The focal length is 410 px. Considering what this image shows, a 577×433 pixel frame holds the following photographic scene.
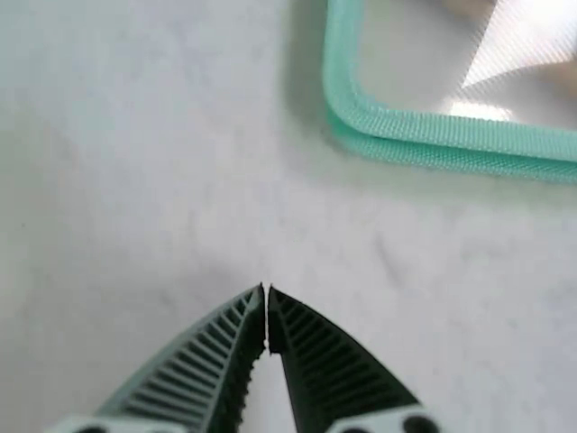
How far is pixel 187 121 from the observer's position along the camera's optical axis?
0.17 meters

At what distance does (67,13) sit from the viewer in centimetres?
18.4

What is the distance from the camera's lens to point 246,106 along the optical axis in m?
0.18

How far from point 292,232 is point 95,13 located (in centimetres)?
13.3

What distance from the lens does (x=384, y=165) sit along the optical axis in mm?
174

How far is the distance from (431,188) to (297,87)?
0.238 ft

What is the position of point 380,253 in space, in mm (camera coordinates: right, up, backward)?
(38, -15, -170)

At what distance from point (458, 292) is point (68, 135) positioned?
17.6 cm

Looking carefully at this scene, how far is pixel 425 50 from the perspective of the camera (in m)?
0.18

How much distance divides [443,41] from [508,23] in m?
0.03

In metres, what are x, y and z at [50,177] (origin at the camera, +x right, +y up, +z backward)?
(-0.099, 0.017, -0.170)

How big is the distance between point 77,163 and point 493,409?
0.641 feet

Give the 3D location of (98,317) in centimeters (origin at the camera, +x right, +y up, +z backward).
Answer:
(-7.4, -3.9, -15.9)

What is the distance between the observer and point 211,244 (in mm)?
165

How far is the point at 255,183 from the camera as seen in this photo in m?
0.17

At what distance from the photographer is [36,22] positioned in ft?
0.60

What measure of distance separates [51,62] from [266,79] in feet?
0.31

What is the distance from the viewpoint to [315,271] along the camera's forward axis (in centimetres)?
16.9
